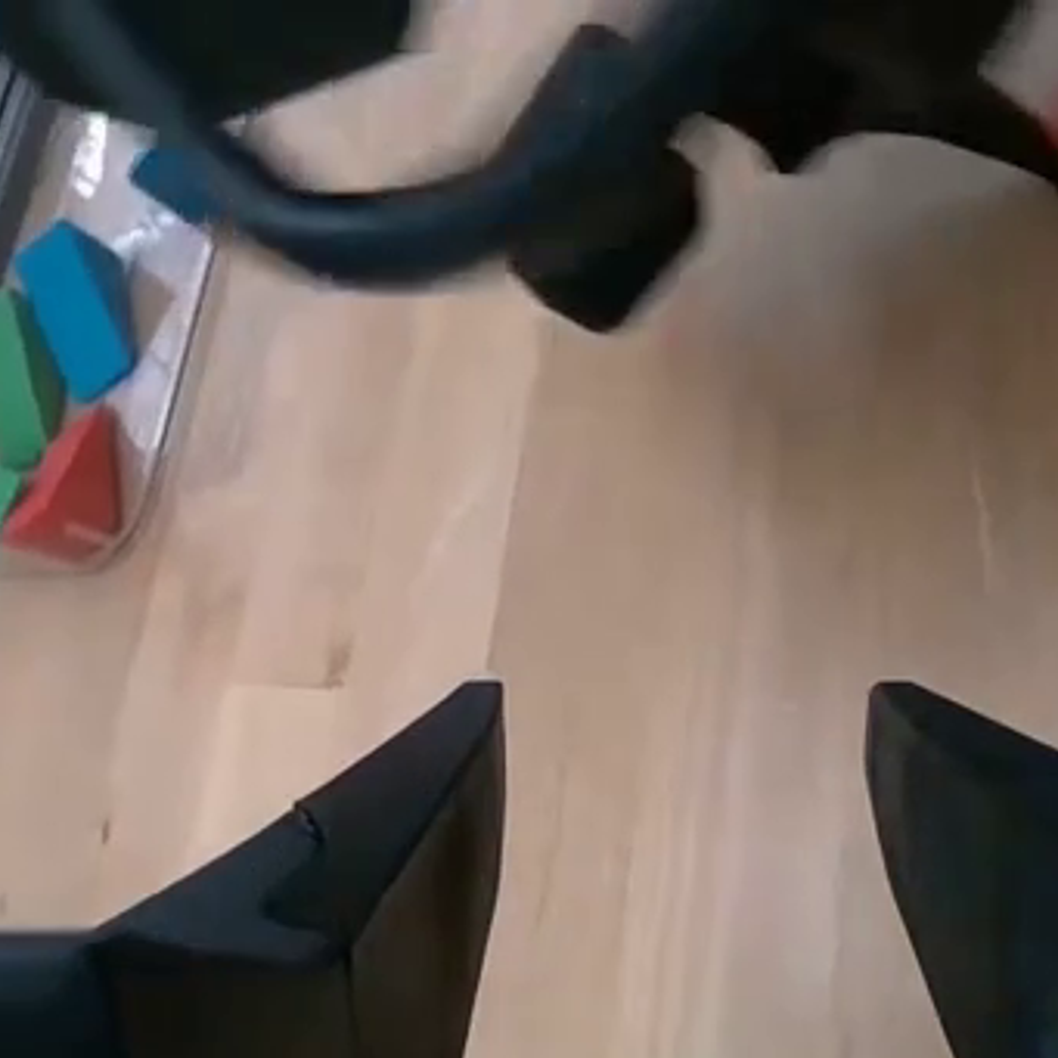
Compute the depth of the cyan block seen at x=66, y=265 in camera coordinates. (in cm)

38 centimeters from the camera.

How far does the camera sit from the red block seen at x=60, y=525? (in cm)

It's roughly 33 centimeters from the lens.

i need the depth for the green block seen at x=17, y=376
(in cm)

It's roughly 38 centimeters from the lens.

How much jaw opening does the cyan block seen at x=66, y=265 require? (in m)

The cyan block seen at x=66, y=265: about 0.03 meters.

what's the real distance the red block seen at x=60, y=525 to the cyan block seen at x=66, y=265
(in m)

Around 0.11 meters, point to point.

